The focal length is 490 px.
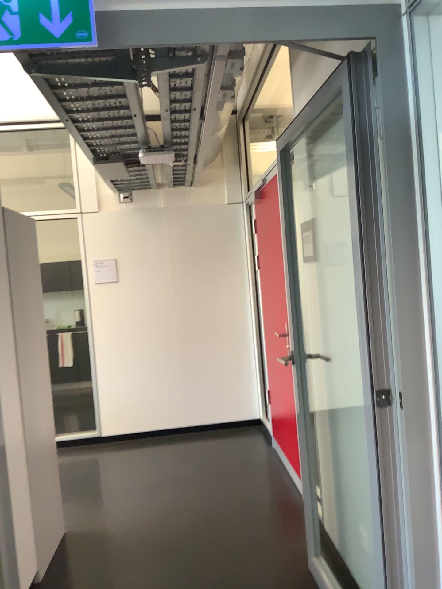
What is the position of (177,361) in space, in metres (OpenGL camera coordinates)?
(-0.42, -0.64, -4.62)

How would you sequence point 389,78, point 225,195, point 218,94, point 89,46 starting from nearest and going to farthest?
point 89,46 → point 389,78 → point 218,94 → point 225,195

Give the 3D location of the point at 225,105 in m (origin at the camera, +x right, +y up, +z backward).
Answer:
(0.02, 0.90, -2.38)

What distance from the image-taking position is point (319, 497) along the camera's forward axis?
2.45 m

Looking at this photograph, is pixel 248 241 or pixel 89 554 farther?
pixel 248 241

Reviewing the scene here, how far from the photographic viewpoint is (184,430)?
15.2 ft

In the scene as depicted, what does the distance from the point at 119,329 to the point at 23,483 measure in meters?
2.36

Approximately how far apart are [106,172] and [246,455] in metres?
2.47

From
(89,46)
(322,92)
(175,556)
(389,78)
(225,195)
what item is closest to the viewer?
(89,46)

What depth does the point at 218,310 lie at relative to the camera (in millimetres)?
4652

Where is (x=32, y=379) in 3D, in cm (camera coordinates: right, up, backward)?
(-100, -46, -260)

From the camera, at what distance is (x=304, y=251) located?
99.1 inches

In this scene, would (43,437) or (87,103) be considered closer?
(87,103)

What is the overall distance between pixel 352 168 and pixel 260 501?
2367mm

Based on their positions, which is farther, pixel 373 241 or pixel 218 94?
pixel 218 94

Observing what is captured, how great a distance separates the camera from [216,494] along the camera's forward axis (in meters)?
3.29

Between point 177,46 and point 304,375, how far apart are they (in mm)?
1563

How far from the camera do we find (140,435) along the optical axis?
15.0ft

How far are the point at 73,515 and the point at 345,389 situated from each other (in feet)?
6.92

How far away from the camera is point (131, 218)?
456 cm

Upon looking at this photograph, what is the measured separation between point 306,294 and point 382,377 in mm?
1056

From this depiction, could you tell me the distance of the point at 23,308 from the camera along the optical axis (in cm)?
251

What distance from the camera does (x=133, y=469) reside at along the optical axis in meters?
3.88
